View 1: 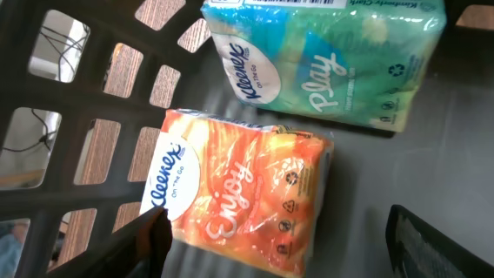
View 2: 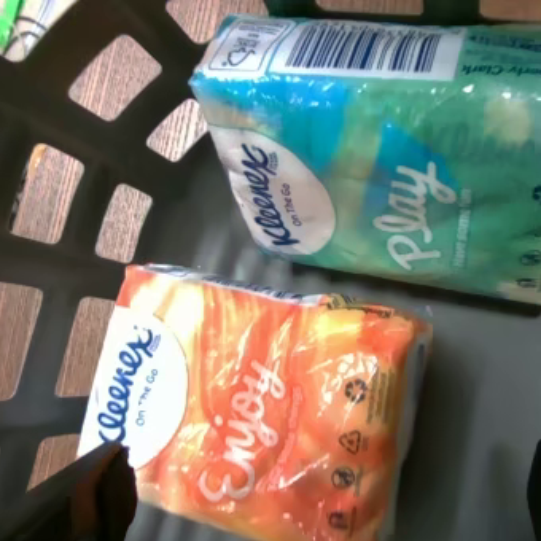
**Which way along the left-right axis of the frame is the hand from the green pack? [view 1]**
left

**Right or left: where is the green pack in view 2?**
right

